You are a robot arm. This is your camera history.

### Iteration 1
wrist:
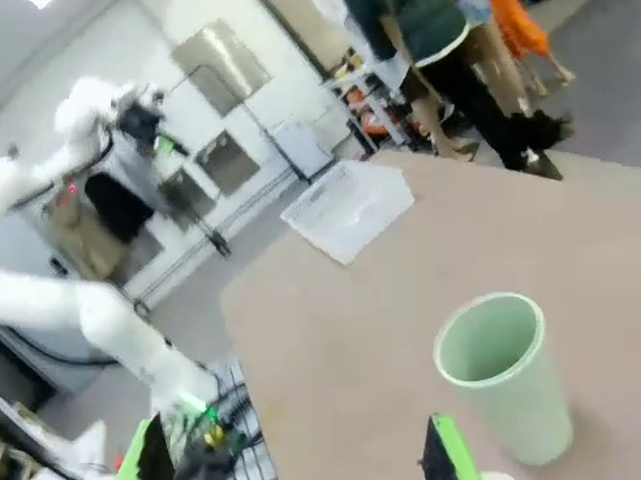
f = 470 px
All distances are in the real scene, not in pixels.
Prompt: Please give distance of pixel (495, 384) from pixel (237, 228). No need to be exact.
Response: Around 13 feet.

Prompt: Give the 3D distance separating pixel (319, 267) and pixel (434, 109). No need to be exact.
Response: Roughly 6 feet.

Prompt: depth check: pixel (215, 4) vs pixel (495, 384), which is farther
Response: It would be pixel (215, 4).


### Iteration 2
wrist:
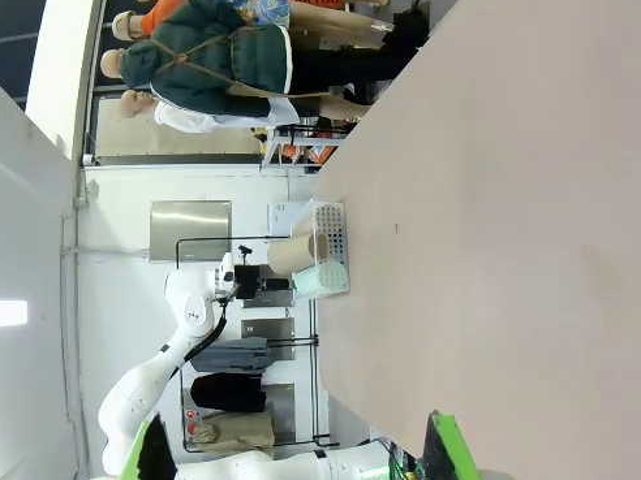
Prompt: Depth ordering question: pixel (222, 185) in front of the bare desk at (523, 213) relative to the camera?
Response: no

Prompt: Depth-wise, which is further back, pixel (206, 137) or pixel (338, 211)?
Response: Pixel (206, 137) is the more distant one.

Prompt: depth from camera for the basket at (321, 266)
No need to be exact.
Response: I'd estimate 3 feet.

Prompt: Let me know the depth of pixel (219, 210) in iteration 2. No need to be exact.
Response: That's 14 feet.

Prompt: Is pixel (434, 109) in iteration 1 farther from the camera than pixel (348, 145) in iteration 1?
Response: no

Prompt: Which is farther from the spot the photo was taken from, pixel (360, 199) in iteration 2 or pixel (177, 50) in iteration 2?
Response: That would be pixel (177, 50) in iteration 2.

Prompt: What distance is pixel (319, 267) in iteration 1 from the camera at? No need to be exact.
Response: 3 feet.

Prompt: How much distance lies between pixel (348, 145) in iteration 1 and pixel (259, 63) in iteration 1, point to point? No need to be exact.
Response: About 4 feet, straight-line.

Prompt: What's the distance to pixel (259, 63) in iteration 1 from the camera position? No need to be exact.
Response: 13 feet, roughly.

